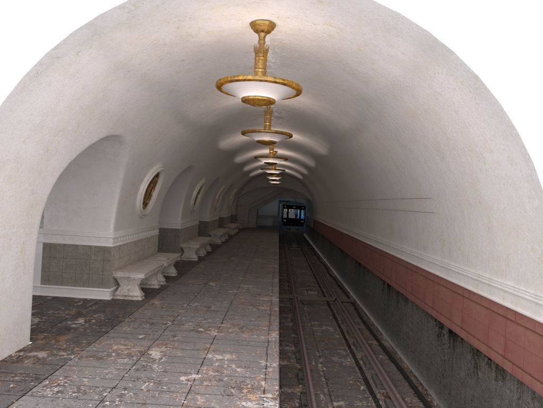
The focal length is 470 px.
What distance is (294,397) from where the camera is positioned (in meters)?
7.26

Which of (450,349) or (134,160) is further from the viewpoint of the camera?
(134,160)

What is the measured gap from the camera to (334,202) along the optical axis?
19.9 metres

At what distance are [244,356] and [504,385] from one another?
303 cm

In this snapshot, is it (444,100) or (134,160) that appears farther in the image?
(134,160)

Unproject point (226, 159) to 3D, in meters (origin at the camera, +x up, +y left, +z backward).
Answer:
(1.60, 1.62, -16.80)

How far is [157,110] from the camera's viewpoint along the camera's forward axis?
762cm

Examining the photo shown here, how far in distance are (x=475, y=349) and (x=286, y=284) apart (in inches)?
452

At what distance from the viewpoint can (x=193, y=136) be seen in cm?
1077

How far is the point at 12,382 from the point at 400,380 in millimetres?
6160

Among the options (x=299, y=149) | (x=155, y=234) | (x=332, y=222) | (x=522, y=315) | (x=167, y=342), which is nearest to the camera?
(x=522, y=315)

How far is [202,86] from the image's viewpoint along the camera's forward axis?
7.65m

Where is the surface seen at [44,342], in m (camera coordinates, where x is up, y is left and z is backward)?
(-1.77, 2.91, -6.02)

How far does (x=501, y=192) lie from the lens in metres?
5.02

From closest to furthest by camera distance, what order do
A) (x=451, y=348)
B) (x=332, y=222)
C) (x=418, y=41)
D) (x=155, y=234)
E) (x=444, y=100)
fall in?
(x=418, y=41) < (x=444, y=100) < (x=451, y=348) < (x=155, y=234) < (x=332, y=222)

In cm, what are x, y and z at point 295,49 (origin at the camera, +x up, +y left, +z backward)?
(204, -31, -621)

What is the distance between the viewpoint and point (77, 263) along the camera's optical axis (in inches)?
342

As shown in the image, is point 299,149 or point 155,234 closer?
point 155,234

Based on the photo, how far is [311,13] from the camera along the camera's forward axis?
16.3 feet

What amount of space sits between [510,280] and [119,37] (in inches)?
192

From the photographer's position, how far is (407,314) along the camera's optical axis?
30.5 ft

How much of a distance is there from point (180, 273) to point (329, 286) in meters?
6.15

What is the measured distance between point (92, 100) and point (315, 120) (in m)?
5.79
